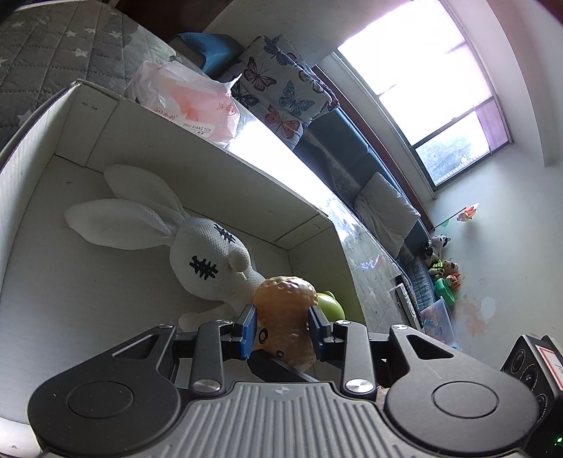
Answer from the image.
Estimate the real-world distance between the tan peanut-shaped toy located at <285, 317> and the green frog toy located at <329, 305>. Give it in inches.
roughly 3.2 inches

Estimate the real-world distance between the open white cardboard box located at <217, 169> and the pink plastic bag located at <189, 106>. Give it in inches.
roughly 3.4 inches

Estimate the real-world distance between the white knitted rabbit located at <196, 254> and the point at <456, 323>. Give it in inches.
roughly 91.1 inches

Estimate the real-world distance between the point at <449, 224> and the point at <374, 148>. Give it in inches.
roughly 47.3 inches

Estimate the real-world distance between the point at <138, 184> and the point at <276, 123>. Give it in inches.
roughly 53.2 inches

